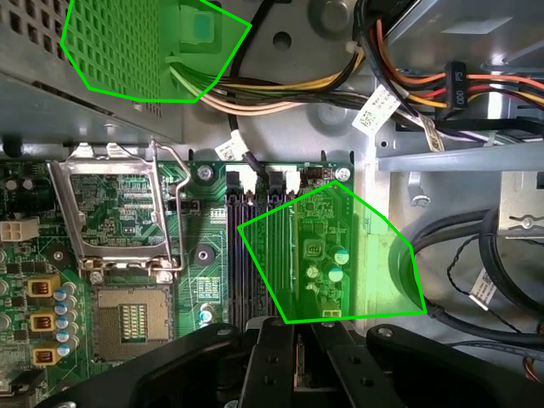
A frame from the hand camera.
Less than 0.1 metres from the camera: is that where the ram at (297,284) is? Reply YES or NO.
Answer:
NO.
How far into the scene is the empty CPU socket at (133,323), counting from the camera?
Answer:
That's 0.180 metres.
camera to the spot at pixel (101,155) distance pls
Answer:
It's about 0.145 metres away.
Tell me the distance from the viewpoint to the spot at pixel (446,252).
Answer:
It's roughly 0.204 metres from the lens.
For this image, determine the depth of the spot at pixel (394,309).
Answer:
The camera is 0.205 metres from the spot at pixel (394,309).
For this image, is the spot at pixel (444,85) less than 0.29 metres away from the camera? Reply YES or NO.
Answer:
YES.
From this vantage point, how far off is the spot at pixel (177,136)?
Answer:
About 0.168 metres from the camera.
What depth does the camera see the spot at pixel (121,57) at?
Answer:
I'd estimate 0.098 metres.
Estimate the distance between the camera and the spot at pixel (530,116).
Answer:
Close to 0.179 metres.
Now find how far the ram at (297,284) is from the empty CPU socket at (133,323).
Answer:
~0.092 metres
